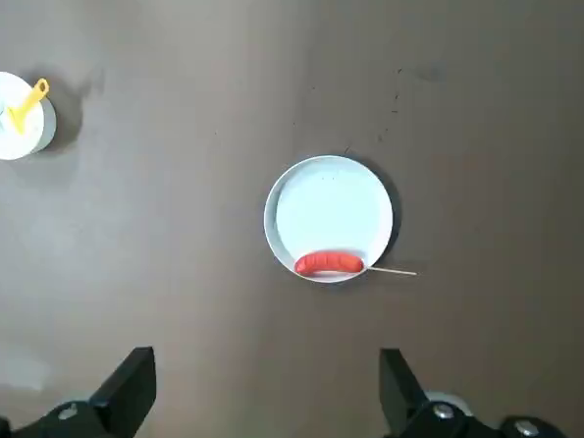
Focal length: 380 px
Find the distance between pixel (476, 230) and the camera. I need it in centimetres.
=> The depth is 55.2 centimetres.
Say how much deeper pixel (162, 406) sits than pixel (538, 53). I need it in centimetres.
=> Approximately 10.6 centimetres.
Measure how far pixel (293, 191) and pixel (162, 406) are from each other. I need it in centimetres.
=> Somewhere around 41.4 centimetres.
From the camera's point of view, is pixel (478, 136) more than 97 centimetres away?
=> No
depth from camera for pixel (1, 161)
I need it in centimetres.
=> Close to 57.8 centimetres.
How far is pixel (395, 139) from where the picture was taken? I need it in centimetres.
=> Approximately 54.1 centimetres.
